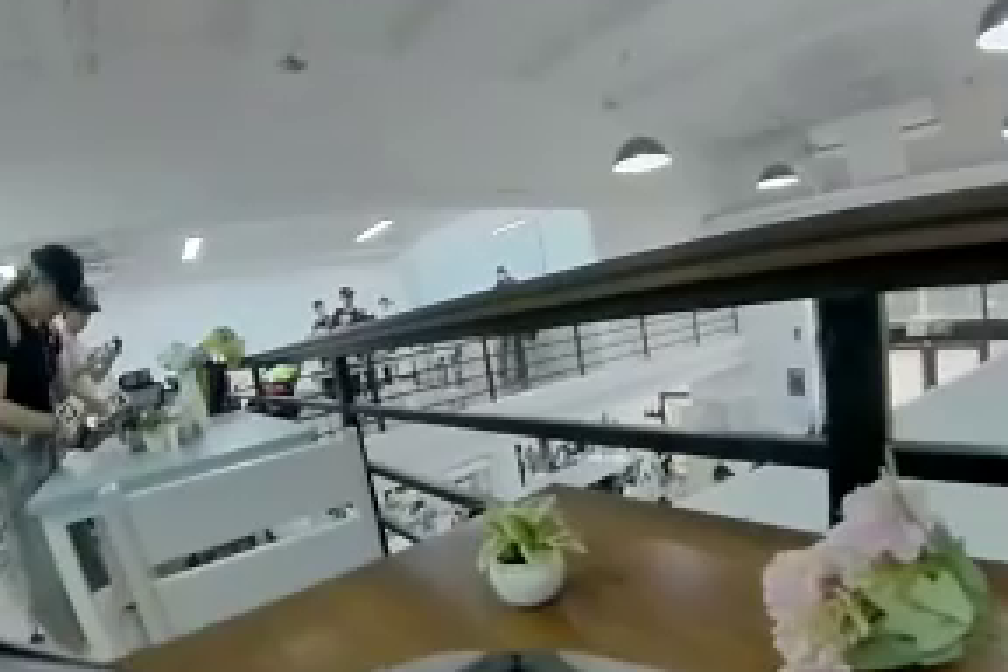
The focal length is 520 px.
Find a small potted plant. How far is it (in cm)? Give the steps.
Pixel: (523, 537)
Opposite edges: (498, 508), (556, 592)
Span in the image = √((556 − 498)² + (592 − 508)²) = 102 px
True span ≈ 8.3 cm
Distance = focal length × true span ÷ span in the image = 520 × 8.3 ÷ 102 = 42.3 cm
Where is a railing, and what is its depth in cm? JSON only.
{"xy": [922, 243], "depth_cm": 36.5}
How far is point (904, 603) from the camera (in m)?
0.241
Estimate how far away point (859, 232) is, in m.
0.406
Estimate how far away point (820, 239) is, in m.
0.433
